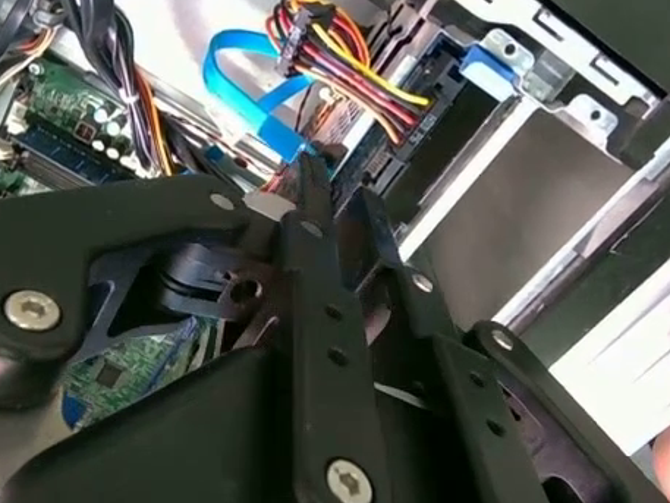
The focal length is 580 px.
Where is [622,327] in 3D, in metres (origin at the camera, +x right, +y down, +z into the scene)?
(0.201, 0.053, 0.424)

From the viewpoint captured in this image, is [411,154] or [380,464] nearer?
[380,464]

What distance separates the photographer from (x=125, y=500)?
0.198ft

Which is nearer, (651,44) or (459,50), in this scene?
(651,44)

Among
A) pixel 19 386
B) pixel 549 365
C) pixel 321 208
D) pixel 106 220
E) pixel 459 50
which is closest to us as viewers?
pixel 19 386

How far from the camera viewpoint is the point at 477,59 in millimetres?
176

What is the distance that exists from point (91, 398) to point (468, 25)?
37.4cm

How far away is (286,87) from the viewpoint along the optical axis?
27.8cm

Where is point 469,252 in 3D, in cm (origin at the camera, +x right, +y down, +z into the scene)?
(6.8, 0.1, 30.2)

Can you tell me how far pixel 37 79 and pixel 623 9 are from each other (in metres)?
0.29

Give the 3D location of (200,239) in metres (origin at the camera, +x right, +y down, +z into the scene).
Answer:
(-0.025, -0.002, 0.105)

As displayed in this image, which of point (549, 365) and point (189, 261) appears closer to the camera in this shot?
point (189, 261)

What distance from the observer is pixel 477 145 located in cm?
19.6

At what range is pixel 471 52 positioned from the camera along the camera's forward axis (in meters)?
0.18

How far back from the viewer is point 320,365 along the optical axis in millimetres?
82

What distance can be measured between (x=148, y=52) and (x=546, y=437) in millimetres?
298

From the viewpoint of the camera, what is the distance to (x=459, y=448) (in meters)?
0.09

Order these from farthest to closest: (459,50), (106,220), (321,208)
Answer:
(459,50), (321,208), (106,220)

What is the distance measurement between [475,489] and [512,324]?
140mm

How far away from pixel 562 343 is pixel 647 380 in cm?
28.7

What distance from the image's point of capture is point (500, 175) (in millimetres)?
313

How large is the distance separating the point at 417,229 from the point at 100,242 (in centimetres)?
13.8

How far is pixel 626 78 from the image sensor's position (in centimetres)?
17.1
